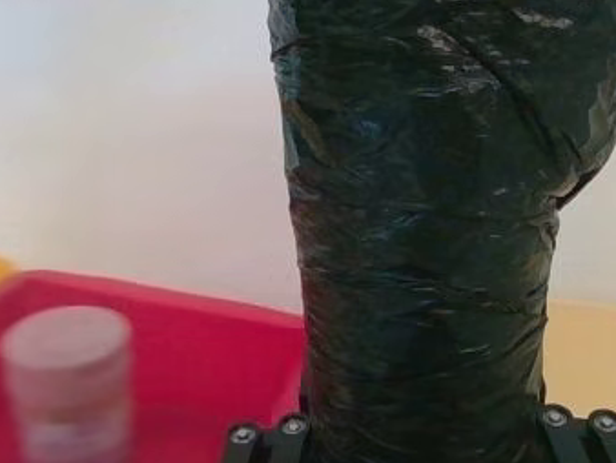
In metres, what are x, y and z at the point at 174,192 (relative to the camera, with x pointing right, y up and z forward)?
(-0.082, 0.024, 0.455)

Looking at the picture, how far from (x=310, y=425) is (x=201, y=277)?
13.03 inches

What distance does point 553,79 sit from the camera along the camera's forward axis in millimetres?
94

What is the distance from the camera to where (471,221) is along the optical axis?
0.336 ft

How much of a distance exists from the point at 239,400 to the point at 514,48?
1.052 feet

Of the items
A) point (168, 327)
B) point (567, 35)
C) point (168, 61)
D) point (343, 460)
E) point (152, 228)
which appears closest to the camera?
point (567, 35)

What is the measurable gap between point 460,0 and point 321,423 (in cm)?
8.6

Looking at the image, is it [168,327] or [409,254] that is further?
[168,327]

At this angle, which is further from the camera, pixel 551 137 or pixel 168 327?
pixel 168 327

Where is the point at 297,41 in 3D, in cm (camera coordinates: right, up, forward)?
(-0.1, 2.6, 9.9)

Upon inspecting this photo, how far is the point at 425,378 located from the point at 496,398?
15 millimetres

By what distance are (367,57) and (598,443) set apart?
0.096 m

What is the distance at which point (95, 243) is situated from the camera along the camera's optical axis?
48.6cm

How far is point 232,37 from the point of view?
15.93 inches

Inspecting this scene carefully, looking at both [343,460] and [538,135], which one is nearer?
[538,135]

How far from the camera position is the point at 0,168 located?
1.588 ft

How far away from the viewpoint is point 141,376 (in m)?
0.395

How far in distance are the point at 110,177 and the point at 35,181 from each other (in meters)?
0.054

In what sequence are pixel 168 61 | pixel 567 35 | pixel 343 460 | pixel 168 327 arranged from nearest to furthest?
pixel 567 35 < pixel 343 460 < pixel 168 327 < pixel 168 61

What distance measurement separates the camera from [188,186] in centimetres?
45.1

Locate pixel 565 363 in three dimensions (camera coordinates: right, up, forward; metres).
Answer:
(0.142, -0.073, 0.382)

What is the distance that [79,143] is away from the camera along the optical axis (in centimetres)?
46.0

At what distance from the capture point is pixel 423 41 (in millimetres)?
90
